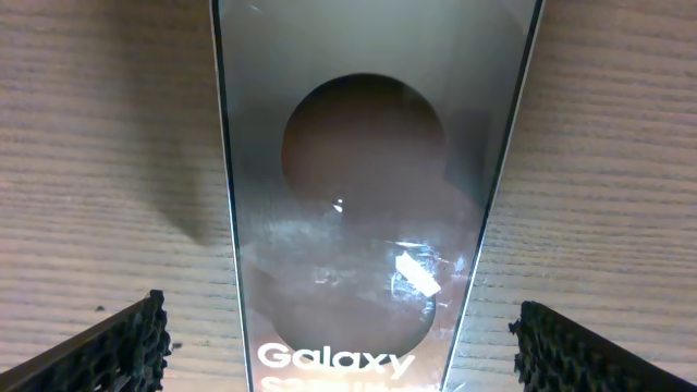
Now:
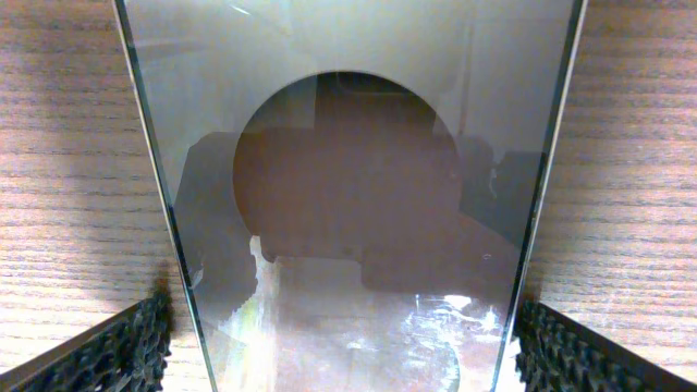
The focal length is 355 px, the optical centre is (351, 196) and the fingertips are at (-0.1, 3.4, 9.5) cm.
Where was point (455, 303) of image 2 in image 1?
[436, 248]
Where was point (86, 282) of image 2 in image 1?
[142, 196]
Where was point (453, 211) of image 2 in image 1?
[438, 179]
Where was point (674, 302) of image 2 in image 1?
[593, 259]
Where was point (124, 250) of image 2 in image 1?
[179, 173]
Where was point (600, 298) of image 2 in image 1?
[541, 254]
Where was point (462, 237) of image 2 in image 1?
[443, 199]
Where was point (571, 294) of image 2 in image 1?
[520, 250]
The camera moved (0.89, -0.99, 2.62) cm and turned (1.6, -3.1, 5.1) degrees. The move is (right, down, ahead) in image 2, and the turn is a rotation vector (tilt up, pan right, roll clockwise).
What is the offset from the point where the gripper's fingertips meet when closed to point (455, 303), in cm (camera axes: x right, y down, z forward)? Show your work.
In image 1: (436, 248)
Lens distortion: small
Corrected for the turn = (436, 248) rotated by (-1.6, 3.1, -5.1) degrees = (462, 250)
Parallax in y = 250 − 303 = -53 px
Pixels from centre = 250 − 196 = 54 px
Depth = (focal length × move down − pixels from centre × move ahead) / parallax = (355 × (-0.99) − 54 × 2.62) / (-53) = (-351.45 − 141.48) / (-53) = -492.93 / (-53) = 9.3 cm
Right of the camera = (x − centre x) × depth / focal length = (455 − 351) × 9.3 / 355 = 2.7 cm
Down from the camera = (y − centre y) × depth / focal length = (303 − 196) × 9.3 / 355 = 2.8 cm
From the fingertips = (right, down, depth) − fingertips = (2.7, 2.8, 9.3) − (-0.1, 3.4, 9.5) = (2.8, -0.6, -0.2) cm
Between the fingers? maybe
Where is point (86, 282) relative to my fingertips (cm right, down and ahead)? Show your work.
In image 1: (142, 196)
Lens distortion: small
Corrected for the turn = (142, 196) rotated by (-1.6, 3.1, -5.1) degrees = (168, 223)
Parallax in x = 168 − 86 = 82 px
Pixels from centre = 168 − 351 = -183 px
Depth = (focal length × move right − pixels from centre × move ahead) / parallax = (355 × 0.89 − (-183) × 2.62) / 82 = (315.95 − (-479.46)) / 82 = 795.41 / 82 = 9.7 cm
Right of the camera = (x − centre x) × depth / focal length = (86 − 351) × 9.7 / 355 = -7.2 cm
Down from the camera = (y − centre y) × depth / focal length = (282 − 196) × 9.7 / 355 = 2.3 cm
From the fingertips = (right, down, depth) − fingertips = (-7.2, 2.3, 9.7) − (-0.1, 3.4, 9.5) = (-7.1, -1.1, 0.2) cm
Between the fingers? no
